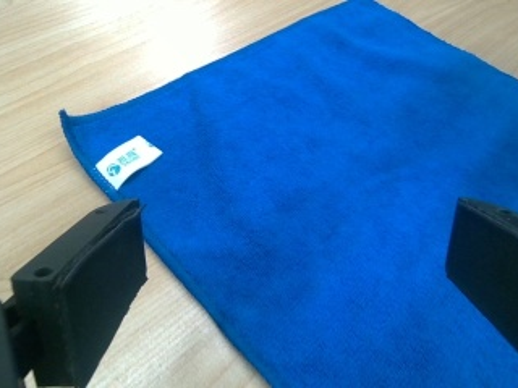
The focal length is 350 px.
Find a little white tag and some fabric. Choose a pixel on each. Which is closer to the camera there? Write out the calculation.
Little white tag: at (136, 152), depth ≈ 20.8 cm
Fabric: at (327, 136), depth ≈ 22.9 cm
Comparison: 20.8 < 22.9
Closer: little white tag
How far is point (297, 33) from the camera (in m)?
0.291
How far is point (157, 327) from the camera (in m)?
0.159
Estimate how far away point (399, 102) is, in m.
0.253
